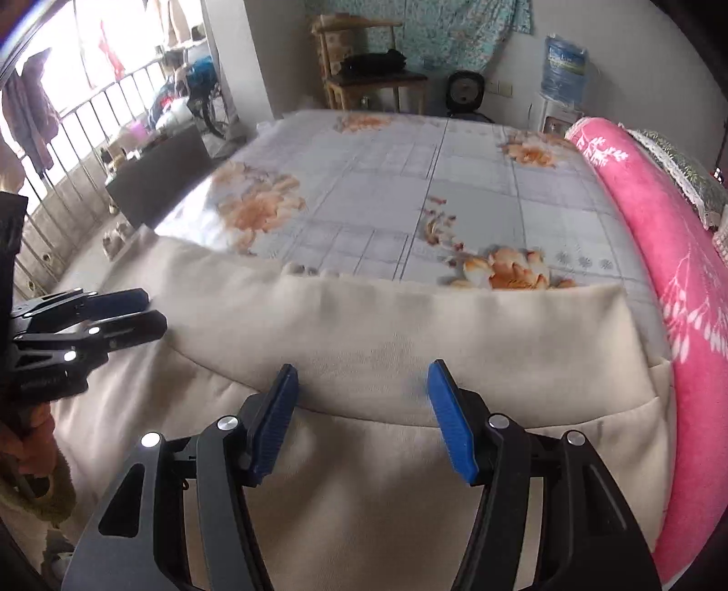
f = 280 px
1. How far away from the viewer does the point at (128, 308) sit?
15.8 centimetres
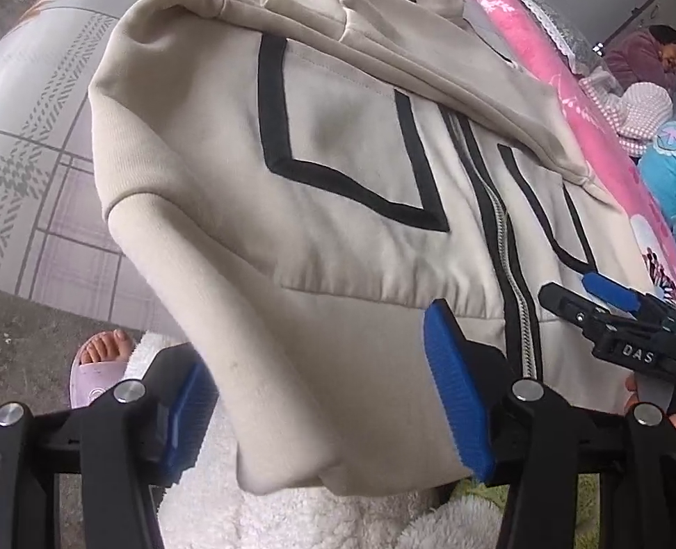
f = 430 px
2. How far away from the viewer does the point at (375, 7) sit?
34.6 centimetres
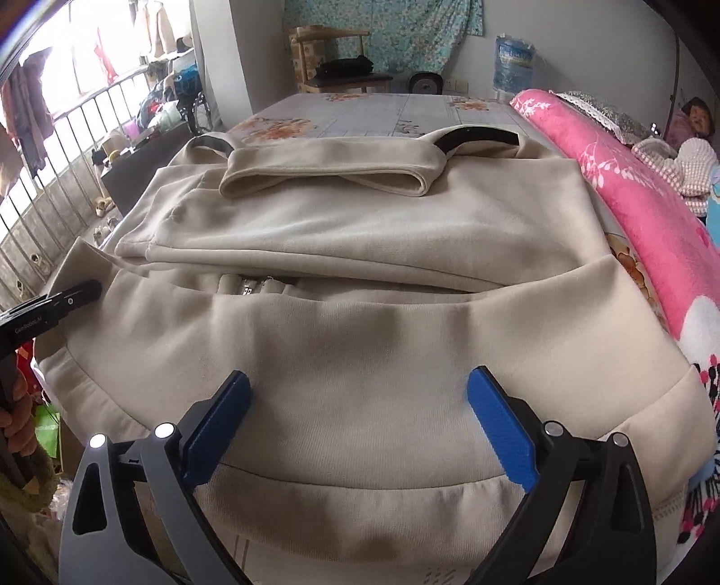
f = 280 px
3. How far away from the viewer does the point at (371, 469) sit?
9.6 centimetres
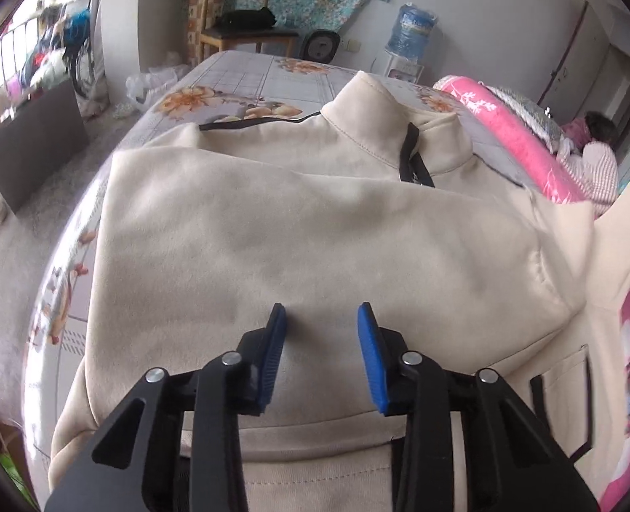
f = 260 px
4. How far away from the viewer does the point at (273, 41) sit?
89.1 centimetres
